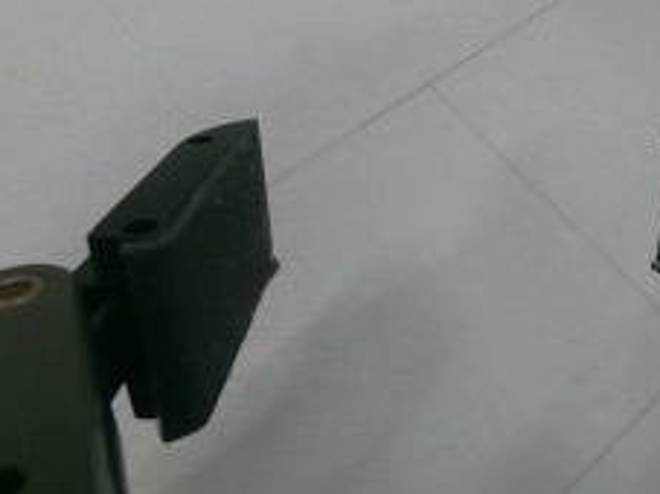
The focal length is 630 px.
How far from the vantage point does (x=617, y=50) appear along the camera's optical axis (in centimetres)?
16.3

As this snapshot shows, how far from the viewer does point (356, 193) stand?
0.495ft

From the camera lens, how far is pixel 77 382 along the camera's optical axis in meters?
0.068

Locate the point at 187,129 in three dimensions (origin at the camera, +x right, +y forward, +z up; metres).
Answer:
(-0.034, 0.161, 0.029)

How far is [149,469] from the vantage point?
5.07 inches

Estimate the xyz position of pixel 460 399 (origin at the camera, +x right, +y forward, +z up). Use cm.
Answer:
(2.7, 12.9, -3.2)

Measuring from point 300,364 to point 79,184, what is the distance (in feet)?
0.225

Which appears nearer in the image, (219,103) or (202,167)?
(202,167)

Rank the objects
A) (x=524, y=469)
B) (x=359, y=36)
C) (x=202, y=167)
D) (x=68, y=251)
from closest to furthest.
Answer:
(x=202, y=167) → (x=524, y=469) → (x=68, y=251) → (x=359, y=36)

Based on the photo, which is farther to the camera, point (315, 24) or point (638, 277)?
point (315, 24)

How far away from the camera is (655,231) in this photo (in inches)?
5.55

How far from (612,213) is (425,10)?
77 mm

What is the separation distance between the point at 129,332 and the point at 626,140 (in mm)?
127

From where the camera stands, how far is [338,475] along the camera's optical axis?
12.5 centimetres

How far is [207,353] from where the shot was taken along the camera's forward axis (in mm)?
93

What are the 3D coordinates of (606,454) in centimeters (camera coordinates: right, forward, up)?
(5.6, 12.2, -4.2)

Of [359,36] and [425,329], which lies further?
[359,36]

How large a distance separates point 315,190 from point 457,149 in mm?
37

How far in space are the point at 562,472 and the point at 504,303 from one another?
0.120 ft

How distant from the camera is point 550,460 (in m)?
0.123

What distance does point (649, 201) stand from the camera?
0.473ft

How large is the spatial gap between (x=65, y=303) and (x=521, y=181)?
0.107 m

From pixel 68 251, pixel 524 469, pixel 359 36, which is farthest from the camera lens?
pixel 359 36
